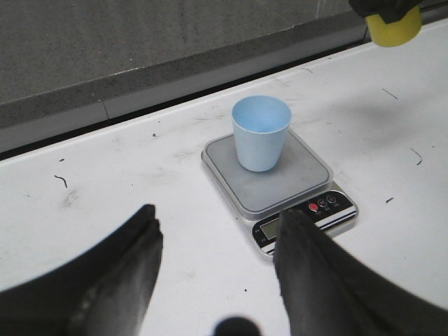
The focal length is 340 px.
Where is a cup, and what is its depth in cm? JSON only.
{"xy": [260, 117], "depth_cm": 46.1}
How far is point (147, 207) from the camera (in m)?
0.113
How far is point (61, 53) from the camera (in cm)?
56.5
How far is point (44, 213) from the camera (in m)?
0.467
